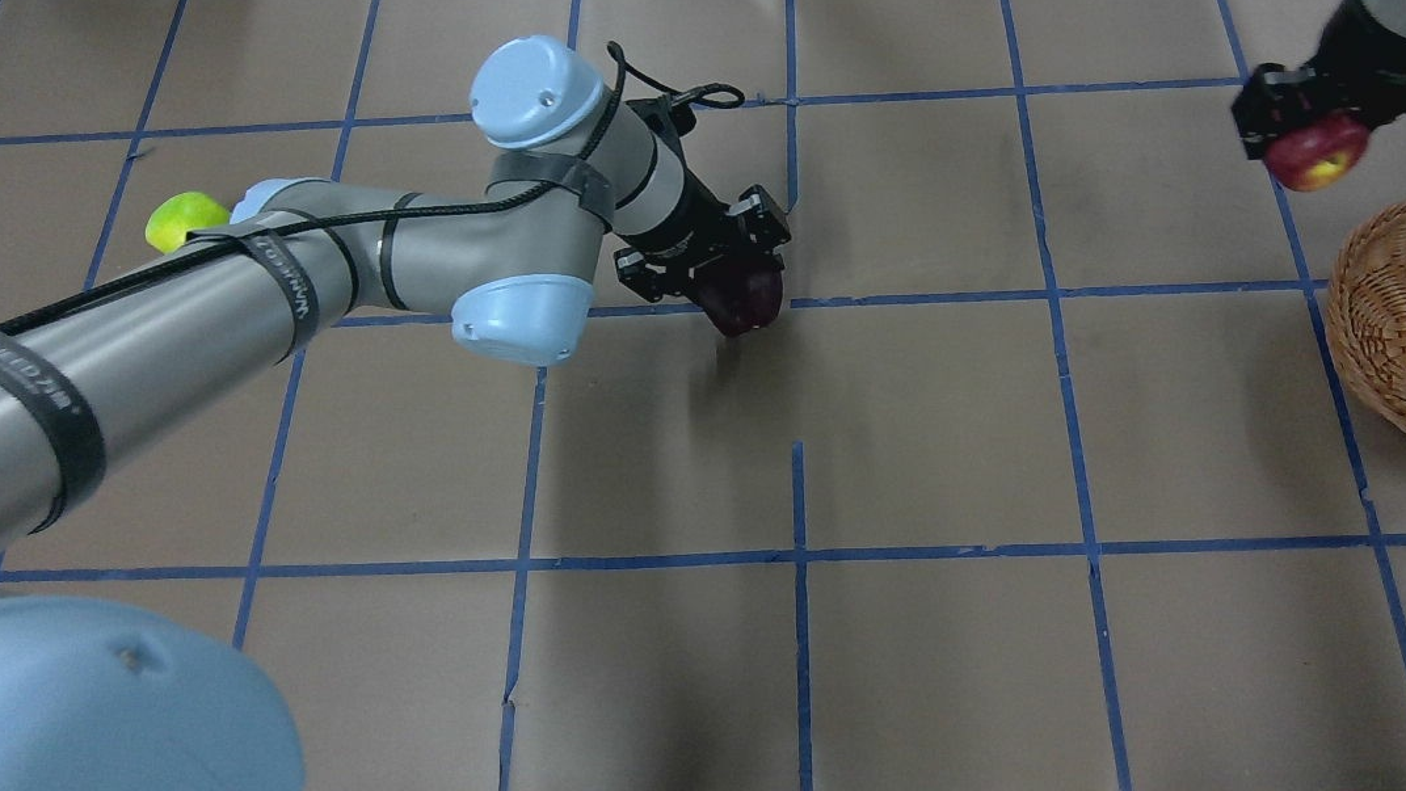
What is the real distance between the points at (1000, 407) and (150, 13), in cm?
107.9
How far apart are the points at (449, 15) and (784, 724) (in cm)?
84.2
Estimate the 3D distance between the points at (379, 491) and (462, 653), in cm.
16.9
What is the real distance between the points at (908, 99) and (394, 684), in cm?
74.1
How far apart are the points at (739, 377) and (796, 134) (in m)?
0.28
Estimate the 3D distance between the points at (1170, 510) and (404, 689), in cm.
66.0
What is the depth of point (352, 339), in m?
0.90
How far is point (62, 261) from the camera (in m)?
0.95
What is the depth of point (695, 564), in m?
0.79
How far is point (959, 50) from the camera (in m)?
0.99
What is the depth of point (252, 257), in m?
0.47
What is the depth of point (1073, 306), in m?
0.87
